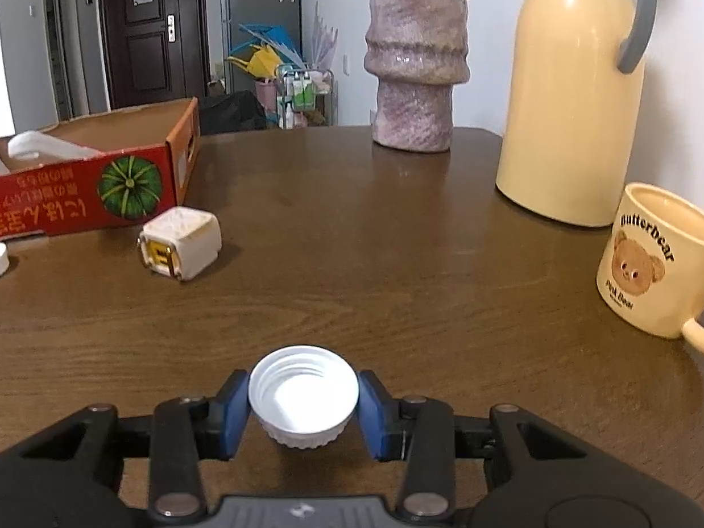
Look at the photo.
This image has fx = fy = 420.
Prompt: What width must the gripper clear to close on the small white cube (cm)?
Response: 5.7

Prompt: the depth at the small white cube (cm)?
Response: 26.5

